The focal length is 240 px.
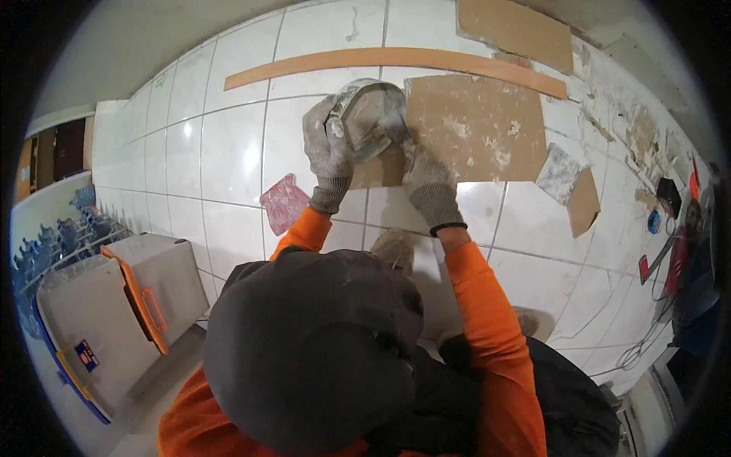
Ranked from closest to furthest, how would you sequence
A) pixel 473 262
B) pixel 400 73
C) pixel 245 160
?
pixel 473 262 < pixel 400 73 < pixel 245 160

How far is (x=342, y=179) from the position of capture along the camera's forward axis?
36.8 centimetres

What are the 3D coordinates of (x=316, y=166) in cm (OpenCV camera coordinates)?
(-8.4, -11.0, 34.4)

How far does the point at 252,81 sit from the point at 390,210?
0.528 meters

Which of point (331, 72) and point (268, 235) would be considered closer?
point (331, 72)

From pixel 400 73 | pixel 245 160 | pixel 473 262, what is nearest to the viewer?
pixel 473 262

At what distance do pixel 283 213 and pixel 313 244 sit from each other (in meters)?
0.258

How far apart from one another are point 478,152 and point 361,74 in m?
0.310

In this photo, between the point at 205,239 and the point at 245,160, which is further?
the point at 205,239

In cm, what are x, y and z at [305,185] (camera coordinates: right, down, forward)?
(-16.1, -12.9, 55.1)

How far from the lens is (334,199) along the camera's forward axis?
38.5cm

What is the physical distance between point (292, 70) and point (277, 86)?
0.056 m

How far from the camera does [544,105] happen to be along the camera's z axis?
1.148ft

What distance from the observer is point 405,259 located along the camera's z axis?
50.3 centimetres

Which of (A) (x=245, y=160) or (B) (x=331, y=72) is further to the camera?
(A) (x=245, y=160)

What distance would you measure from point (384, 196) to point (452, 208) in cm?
18.3

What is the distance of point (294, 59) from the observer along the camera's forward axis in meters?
0.445

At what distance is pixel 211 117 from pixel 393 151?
0.595 metres

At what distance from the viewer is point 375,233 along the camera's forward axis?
547mm

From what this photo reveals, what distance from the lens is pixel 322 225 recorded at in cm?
39.1

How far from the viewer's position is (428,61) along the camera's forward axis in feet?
1.270

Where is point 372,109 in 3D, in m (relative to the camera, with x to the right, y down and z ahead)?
(0.003, -0.249, 0.407)

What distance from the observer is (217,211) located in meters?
0.653
